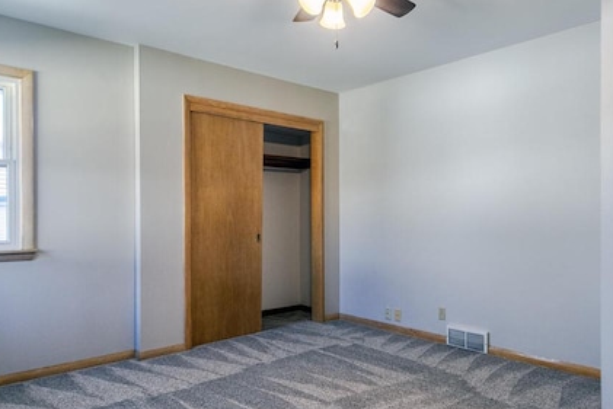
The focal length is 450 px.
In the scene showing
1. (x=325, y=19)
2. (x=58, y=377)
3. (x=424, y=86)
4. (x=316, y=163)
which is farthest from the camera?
(x=316, y=163)

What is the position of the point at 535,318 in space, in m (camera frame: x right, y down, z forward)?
(1.79, 0.89, 3.32)

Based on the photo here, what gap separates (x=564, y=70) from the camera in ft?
10.6

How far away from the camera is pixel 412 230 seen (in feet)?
14.2

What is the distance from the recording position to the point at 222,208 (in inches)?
175

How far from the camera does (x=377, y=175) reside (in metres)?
4.71

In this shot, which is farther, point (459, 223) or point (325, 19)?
point (459, 223)

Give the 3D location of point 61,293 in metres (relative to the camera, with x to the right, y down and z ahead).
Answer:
(-1.81, 0.68, 3.57)

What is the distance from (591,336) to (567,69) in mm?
1965

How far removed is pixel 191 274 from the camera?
416 centimetres

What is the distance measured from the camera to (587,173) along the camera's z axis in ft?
10.1

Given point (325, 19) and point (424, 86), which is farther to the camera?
point (424, 86)

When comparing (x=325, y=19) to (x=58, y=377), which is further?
(x=58, y=377)

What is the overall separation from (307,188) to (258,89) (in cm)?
173

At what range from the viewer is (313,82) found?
481 cm

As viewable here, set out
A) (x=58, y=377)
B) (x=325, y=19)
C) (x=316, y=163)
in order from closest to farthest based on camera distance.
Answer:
(x=325, y=19)
(x=58, y=377)
(x=316, y=163)

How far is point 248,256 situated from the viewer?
4601 mm

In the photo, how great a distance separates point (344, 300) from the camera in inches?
199

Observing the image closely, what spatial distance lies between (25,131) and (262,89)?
2.04 metres

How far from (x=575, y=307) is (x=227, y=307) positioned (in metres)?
3.04

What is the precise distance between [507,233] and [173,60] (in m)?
3.16

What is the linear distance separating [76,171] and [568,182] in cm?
371

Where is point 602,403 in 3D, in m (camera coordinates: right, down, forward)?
(1.61, 1.08, 2.24)
